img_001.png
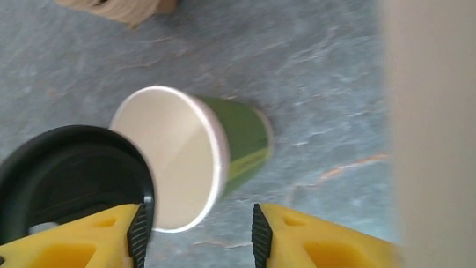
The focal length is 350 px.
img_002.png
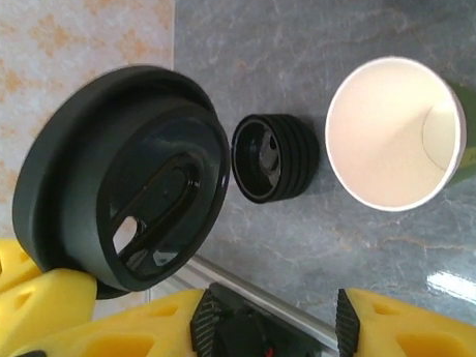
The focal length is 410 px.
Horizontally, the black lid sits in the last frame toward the left.
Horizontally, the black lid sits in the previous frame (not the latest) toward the left.
